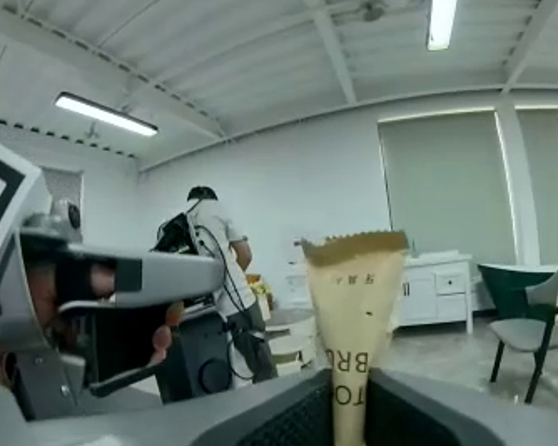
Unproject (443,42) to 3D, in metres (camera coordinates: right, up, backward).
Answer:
(1.209, 1.517, -1.525)

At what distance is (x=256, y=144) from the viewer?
3597 millimetres

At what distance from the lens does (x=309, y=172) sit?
3.25 m

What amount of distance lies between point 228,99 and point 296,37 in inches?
49.44

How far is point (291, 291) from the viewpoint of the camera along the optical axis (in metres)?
2.92

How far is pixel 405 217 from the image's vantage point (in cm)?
277.2

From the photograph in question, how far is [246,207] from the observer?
3598 mm

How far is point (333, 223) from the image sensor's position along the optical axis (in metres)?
3.08

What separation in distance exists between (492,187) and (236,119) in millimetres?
3514

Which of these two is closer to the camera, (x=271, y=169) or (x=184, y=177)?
(x=271, y=169)

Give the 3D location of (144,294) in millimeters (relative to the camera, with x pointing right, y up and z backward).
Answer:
(-84, -42, -152)

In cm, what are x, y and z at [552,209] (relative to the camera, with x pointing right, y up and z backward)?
(326.7, 25.6, -193.5)

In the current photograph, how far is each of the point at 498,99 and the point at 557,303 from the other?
9.048 ft

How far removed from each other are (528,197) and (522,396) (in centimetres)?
237.0

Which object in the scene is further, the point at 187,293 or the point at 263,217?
the point at 263,217

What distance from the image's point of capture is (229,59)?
2373 mm

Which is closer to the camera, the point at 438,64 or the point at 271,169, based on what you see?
the point at 438,64

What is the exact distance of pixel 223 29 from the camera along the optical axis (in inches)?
77.72

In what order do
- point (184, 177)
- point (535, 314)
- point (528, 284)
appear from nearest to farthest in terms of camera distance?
1. point (535, 314)
2. point (528, 284)
3. point (184, 177)

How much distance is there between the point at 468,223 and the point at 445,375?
190.9 centimetres

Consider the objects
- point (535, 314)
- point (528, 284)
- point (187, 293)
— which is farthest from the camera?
point (528, 284)

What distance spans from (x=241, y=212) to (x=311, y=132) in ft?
4.74

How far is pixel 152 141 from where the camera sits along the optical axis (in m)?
4.00
